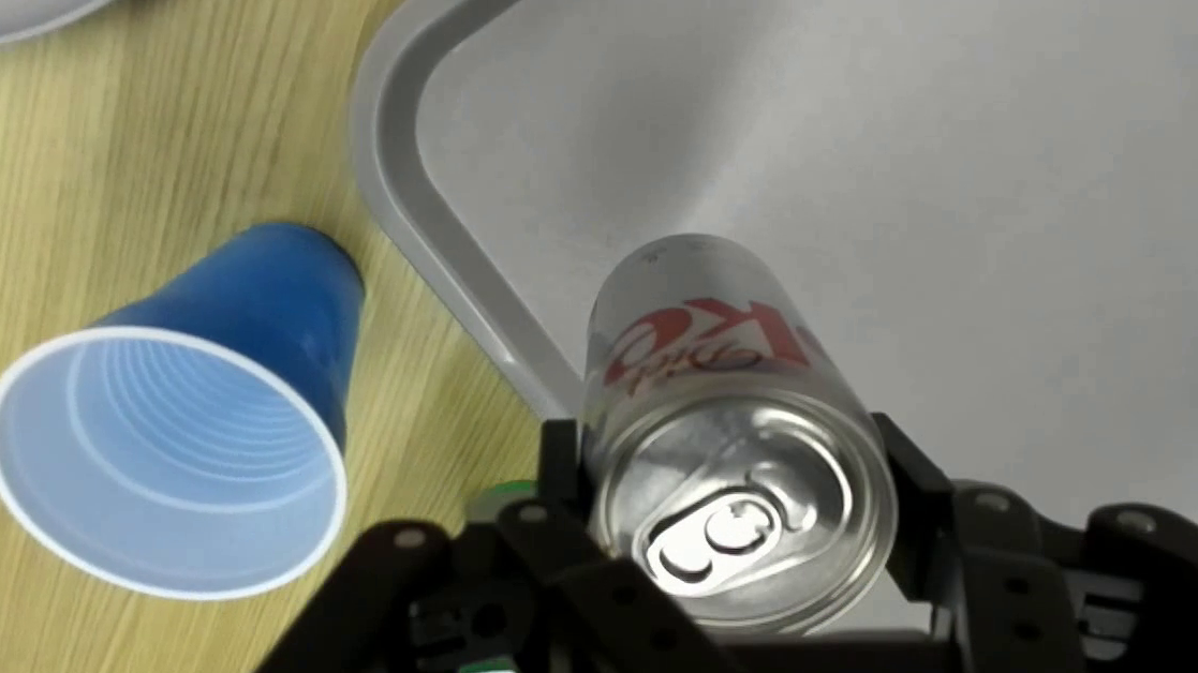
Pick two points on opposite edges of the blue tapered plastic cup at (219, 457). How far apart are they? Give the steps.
Physical size ≈ 8.9 cm
Edges: (134, 304), (288, 581)
Apparent size = √((288 − 134)² + (581 − 304)²) = 317 px
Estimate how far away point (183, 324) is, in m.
0.194
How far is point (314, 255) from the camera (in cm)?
28.0
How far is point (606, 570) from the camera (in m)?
0.102
